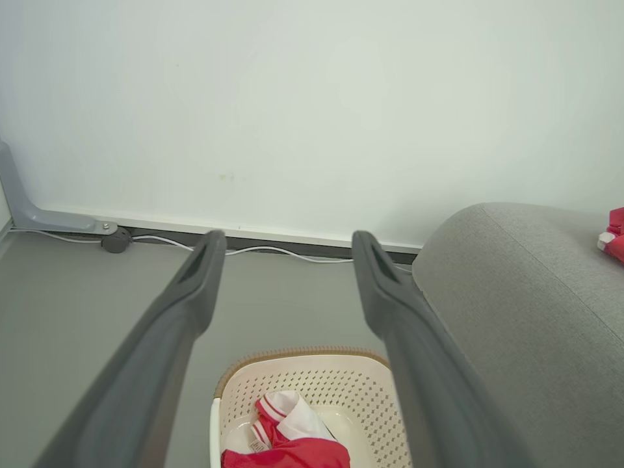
**Question:** distance from camera to the spot at pixel <334, 377>? A rough figure will do. Spell it out.
**Answer:** Forty-eight centimetres.

**Question:** The spot at pixel <440, 164>: less than 50 centimetres from camera? Reply YES or NO.
**Answer:** NO.

**Question:** Estimate the camera's range to the spot at pixel <493, 251>. A rough figure will do. Spell it out.
**Answer:** Fifty-four centimetres.

**Question:** From this vantage point, how far off is the spot at pixel <231, 37>? A rough figure will do. Spell it out.
**Answer:** Forty-six centimetres.

**Question:** What's the depth of the spot at pixel <254, 150> in this frame? A rough figure will do. Spell it out.
**Answer:** Fifty-nine centimetres.

**Question:** The spot at pixel <359, 205> is it farther from camera than the spot at pixel <43, 108>? Reply YES or NO.
**Answer:** YES.

